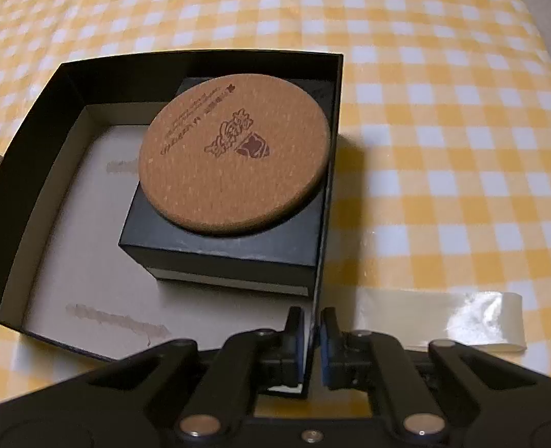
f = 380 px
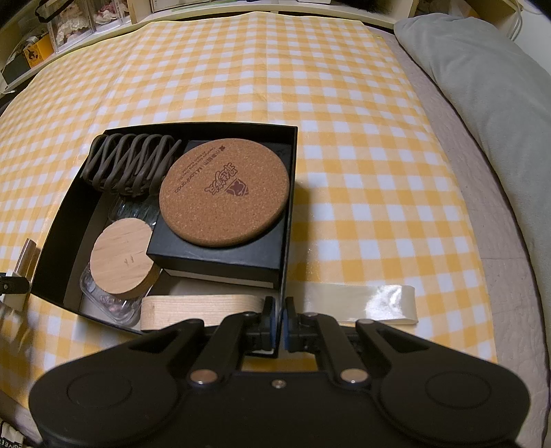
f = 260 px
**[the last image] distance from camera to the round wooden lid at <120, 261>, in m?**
0.173 m.

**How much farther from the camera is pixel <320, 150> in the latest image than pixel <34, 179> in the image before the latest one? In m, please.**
0.054 m.

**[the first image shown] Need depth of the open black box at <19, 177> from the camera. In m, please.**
0.202 m.

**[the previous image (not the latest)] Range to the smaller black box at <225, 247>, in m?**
0.165 m.

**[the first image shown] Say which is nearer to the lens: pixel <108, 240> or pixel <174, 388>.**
Pixel <174, 388>.

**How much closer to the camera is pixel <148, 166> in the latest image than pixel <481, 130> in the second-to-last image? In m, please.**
0.057 m.

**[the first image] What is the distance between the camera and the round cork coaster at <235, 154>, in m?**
0.177 m.

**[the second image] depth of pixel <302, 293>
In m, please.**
0.201 m.

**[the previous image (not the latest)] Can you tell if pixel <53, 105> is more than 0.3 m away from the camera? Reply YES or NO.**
NO.

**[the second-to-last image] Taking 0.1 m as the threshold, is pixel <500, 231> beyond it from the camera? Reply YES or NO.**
YES.

